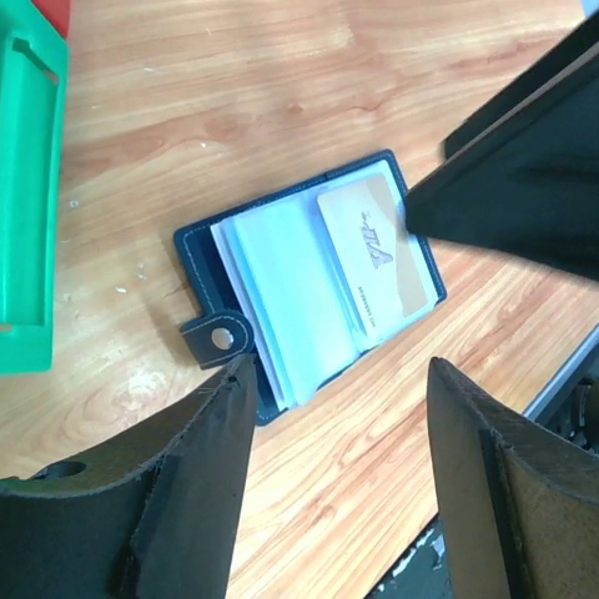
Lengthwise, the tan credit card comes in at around 8.6 cm.
